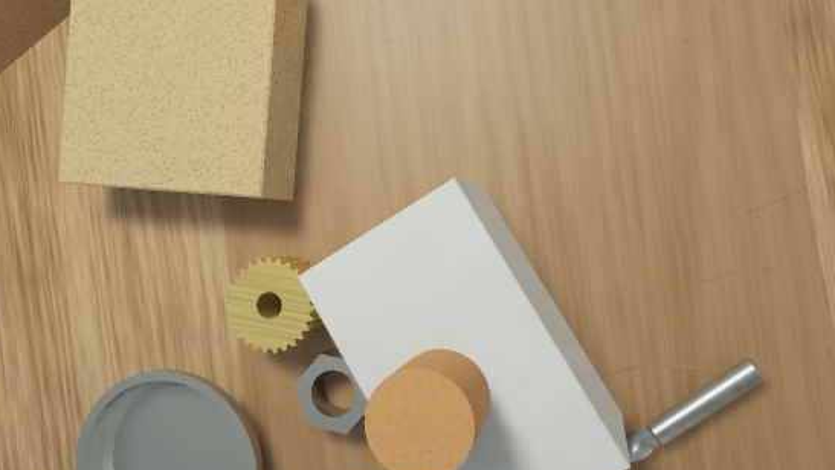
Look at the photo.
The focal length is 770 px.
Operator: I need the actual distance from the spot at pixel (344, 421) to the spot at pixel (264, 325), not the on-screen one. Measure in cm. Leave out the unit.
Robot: 4.4
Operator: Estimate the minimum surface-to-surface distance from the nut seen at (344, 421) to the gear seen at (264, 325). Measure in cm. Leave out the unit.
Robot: 0.7
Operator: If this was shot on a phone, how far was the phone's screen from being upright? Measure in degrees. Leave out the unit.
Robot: 77
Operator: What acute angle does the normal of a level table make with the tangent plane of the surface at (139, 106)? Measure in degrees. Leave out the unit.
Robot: 90
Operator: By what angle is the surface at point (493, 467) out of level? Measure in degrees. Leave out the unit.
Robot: 0
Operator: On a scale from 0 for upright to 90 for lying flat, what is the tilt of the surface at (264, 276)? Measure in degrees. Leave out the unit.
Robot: 90
